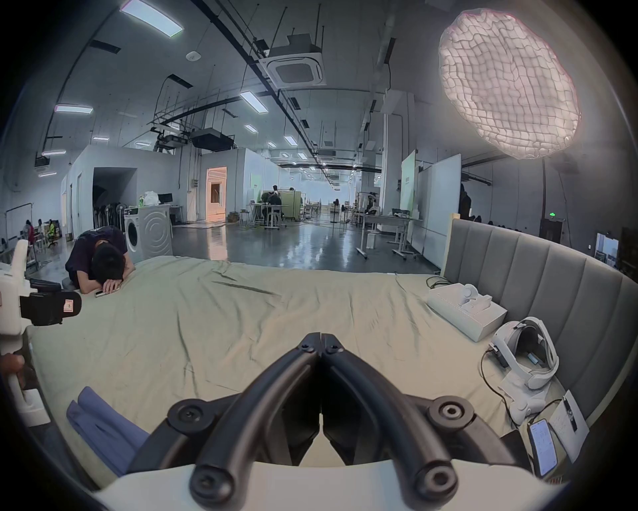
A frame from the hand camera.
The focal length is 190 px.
Distance of the surface at column 394, row 340 relative to the surface at column 191, row 176? Reply in plain English. Between the surface at column 191, row 176 and the surface at column 394, row 340, the distance is 8.52m.
distance camera the surface at column 351, row 199
Reply in plain English. Along the camera's viewing axis, the surface at column 351, row 199 is 6.92m out.
The surface at column 232, row 393 to the surface at column 351, row 199, how far? Reply in plain English. The distance from the surface at column 232, row 393 to the surface at column 351, row 199 is 7.20m.
The surface at column 333, row 255 from the surface at column 199, row 345, distance? Reply in plain English. The surface at column 333, row 255 and the surface at column 199, row 345 are 2.94m apart.
What's the front-to-back distance from the surface at column 199, row 345 to the surface at column 333, row 255, relative to the camera? Reply in plain English. With the surface at column 199, row 345 set to zero depth, the surface at column 333, row 255 sits at 2.87m.
I'd like the distance from the camera to the surface at column 394, row 340. Reply in plain English. The distance from the camera to the surface at column 394, row 340 comes out to 0.49m.
Can you tell me whether the surface at column 232, row 393 or the surface at column 371, row 114 is closer to the camera? Reply in plain English. Of the surface at column 232, row 393 and the surface at column 371, row 114, the camera is closer to the surface at column 232, row 393.
Work out how far the surface at column 191, row 176 is from the camera's viewpoint. Reply in plain English. In camera coordinates, the surface at column 191, row 176 has a depth of 6.14m.
